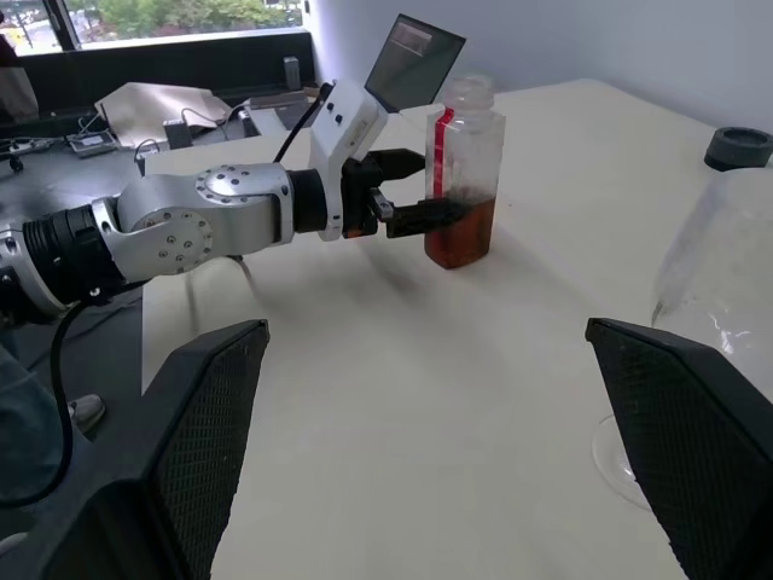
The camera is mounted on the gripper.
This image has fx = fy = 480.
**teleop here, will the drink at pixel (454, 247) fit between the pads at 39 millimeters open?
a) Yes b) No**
b)

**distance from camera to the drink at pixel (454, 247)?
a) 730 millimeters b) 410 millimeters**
b)

